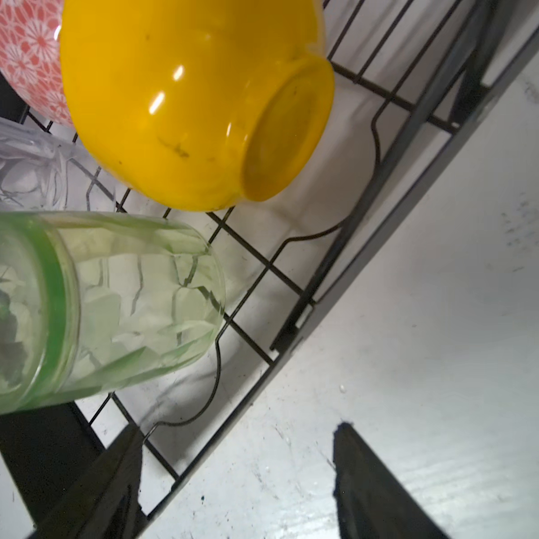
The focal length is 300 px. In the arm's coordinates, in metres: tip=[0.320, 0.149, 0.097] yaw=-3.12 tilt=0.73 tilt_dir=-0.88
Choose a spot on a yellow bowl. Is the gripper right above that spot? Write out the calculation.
Yellow bowl: pixel (181, 92)
Where the gripper would land: (307, 373)
Gap right in the picture ≈ -0.011 m
Gap up in the picture ≈ 0.101 m
Picture right, in the arm's axes = (cos(yaw), sin(yaw)) = (cos(-3.12), sin(-3.12)) = (-1.000, -0.022)
Picture up, in the arm's axes = (-sin(yaw), cos(yaw)) = (0.022, -1.000)
Move = gap right · picture right + gap up · picture up = -0.011 · (-1.000, -0.022) + 0.101 · (0.022, -1.000) = (0.013, -0.101) m
New position = tip + move = (0.320, 0.149) + (0.013, -0.101) = (0.333, 0.048) m
Distance to move = √(0.013² + (-0.101)²) = 0.102 m
Lined up (within 0.02 m)? 0.102 ≥ 0.02, so no
